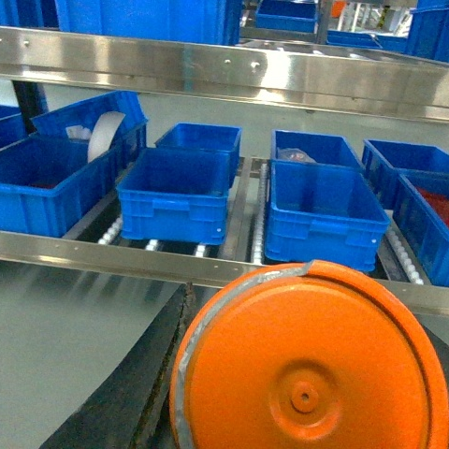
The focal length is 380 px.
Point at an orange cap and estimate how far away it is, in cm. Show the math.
Position in the image: (309, 369)
Edges: (176, 354), (437, 354)
Size in pixels = 437 - 176 = 261 px
True size ≈ 4.5 cm
Depth = focal length × true size / size in pixels = 380 × 4.5 / 261 = 6.6 cm
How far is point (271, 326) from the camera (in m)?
0.064
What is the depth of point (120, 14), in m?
0.712
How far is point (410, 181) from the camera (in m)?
1.370
